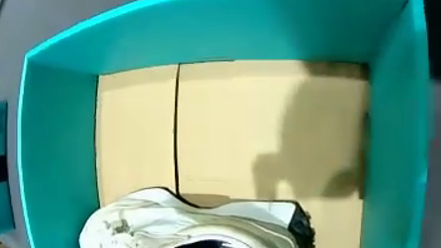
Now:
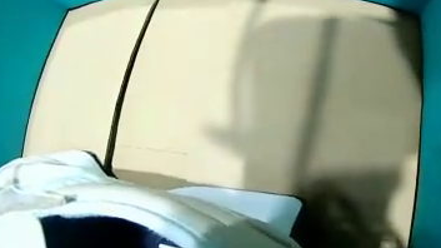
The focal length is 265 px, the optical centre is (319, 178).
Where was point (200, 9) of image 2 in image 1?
[213, 79]
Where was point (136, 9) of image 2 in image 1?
[165, 82]
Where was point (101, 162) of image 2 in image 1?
[174, 193]
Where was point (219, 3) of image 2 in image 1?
[225, 73]
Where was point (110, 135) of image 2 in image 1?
[175, 174]
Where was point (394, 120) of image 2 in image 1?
[349, 147]
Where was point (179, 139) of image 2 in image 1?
[222, 172]
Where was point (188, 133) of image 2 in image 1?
[227, 168]
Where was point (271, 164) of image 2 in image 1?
[279, 182]
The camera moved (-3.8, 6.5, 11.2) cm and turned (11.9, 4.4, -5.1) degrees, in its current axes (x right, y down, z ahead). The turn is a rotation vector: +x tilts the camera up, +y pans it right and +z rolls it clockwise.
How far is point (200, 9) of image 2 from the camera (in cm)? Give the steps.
In image 1: (213, 79)
Lens distortion: too large to triangulate
Depth by eye ≈ 15.8 cm
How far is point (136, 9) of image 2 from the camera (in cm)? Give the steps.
In image 1: (165, 82)
Lens distortion: too large to triangulate
Depth by eye ≈ 15.0 cm
